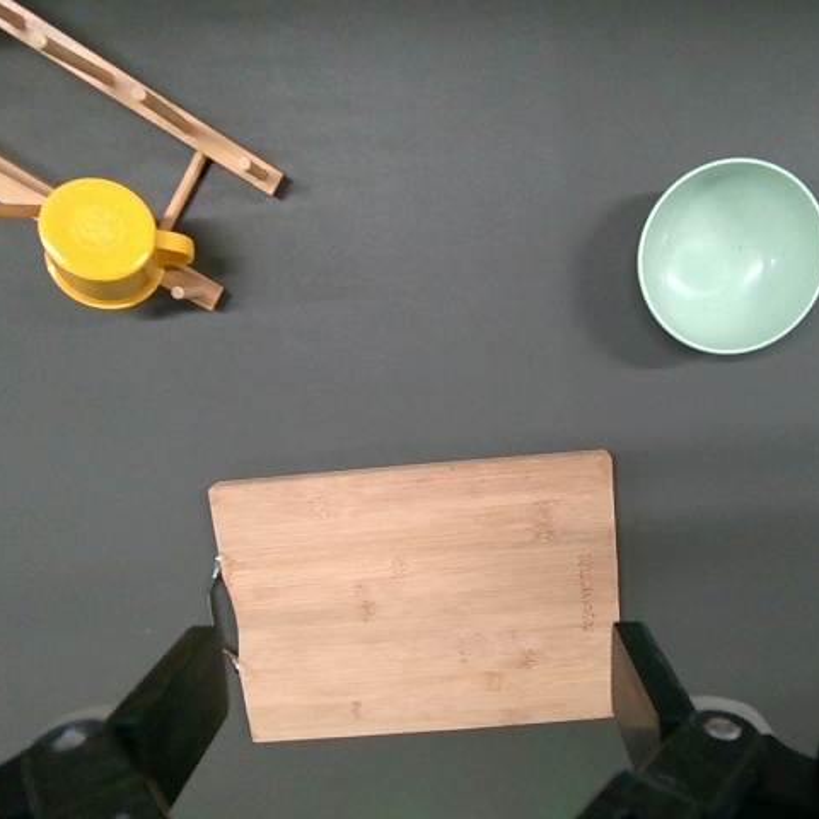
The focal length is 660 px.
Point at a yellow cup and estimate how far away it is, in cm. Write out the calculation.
Pixel: (106, 251)
Opposite edges: (46, 198), (155, 289)
Size in pixels = sqrt((155 - 46)**2 + (289 - 198)**2) = 142 px
Physical size ~ 9.2 cm
Distance = focal length * physical size / size in pixels = 660 * 9.2 / 142 = 42.8 cm
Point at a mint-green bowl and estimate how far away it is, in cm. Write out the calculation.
Pixel: (736, 238)
Opposite edges: (733, 159), (733, 354)
Size in pixels = 354 - 159 = 195 px
Physical size ~ 13.6 cm
Distance = focal length * physical size / size in pixels = 660 * 13.6 / 195 = 46.0 cm
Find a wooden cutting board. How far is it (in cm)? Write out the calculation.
Pixel: (435, 596)
Opposite edges: (236, 613), (617, 582)
Size in pixels = sqrt((617 - 236)**2 + (613 - 582)**2) = 382 px
Physical size ~ 32.3 cm
Distance = focal length * physical size / size in pixels = 660 * 32.3 / 382 = 55.8 cm
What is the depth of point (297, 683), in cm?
57.5
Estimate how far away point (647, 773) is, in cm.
9.0
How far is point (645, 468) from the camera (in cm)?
54.5
